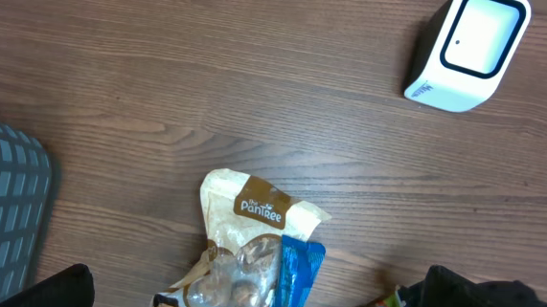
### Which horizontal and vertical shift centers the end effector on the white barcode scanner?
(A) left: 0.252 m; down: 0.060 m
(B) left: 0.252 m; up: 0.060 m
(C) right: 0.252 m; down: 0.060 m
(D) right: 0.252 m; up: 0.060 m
(D) right: 0.252 m; up: 0.060 m

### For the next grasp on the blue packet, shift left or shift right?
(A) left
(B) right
(B) right

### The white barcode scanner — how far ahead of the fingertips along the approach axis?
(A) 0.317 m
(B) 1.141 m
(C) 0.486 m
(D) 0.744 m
(A) 0.317 m

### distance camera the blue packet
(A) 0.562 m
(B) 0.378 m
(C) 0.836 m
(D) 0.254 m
(B) 0.378 m

